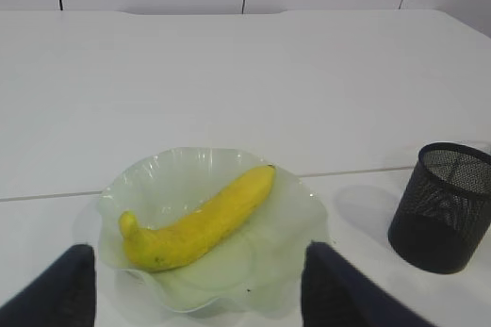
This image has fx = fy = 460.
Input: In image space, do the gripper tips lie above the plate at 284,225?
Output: no
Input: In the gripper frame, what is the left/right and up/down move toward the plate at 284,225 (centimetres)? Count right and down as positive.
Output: +9.1, +16.1
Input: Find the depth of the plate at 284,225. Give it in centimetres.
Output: 47.2
